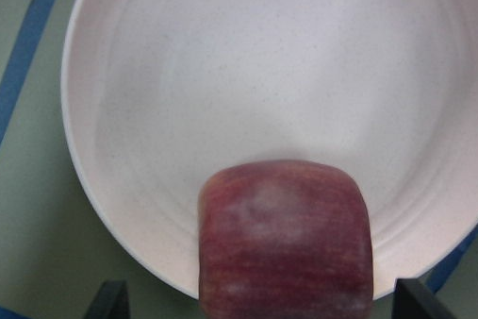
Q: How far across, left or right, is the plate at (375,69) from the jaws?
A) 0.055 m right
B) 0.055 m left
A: A
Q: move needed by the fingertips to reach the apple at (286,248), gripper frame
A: 0.009 m right; 0.018 m up; 0.005 m back.
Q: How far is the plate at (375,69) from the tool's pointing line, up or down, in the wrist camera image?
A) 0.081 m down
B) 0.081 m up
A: B
